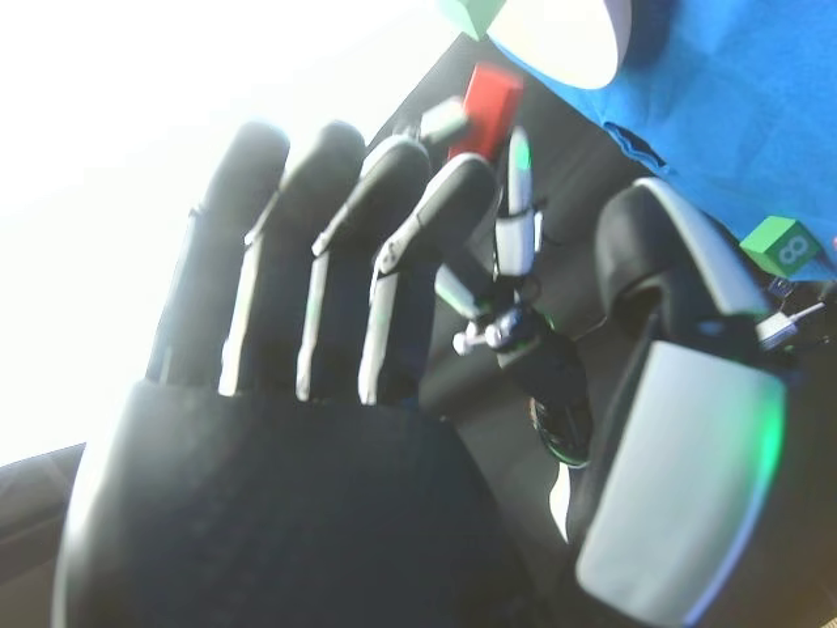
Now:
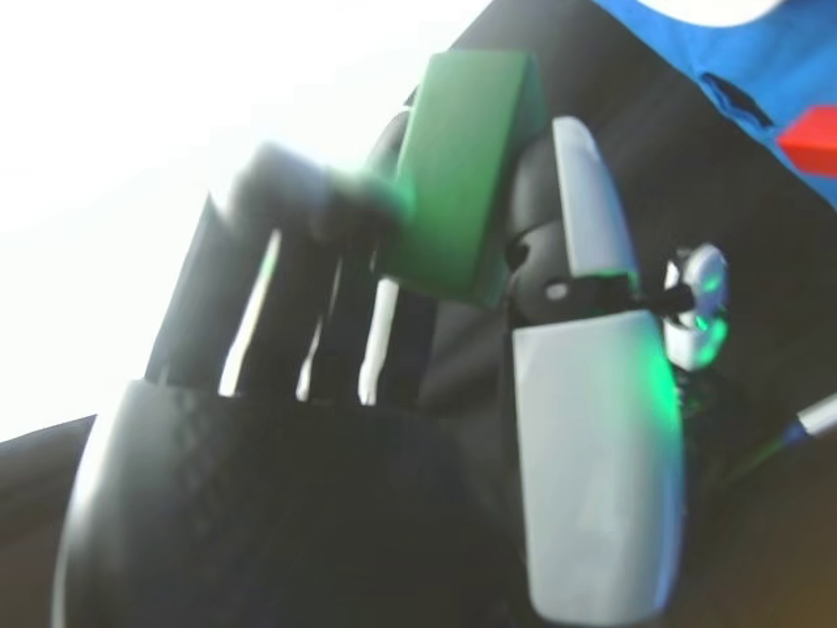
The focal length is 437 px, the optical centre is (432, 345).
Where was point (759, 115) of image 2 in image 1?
[655, 157]
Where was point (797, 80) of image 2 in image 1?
[668, 128]
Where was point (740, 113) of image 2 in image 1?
[643, 155]
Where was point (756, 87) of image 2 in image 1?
[645, 133]
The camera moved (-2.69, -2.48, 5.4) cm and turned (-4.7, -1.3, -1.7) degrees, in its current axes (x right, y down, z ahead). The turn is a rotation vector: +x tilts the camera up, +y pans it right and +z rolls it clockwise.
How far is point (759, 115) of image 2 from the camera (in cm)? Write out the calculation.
In image 1: (655, 157)
Lens distortion: too large to triangulate
Estimated depth ≈ 31.4 cm
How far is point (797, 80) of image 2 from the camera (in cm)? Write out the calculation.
In image 1: (668, 128)
Lens distortion: too large to triangulate
Estimated depth ≈ 24.5 cm
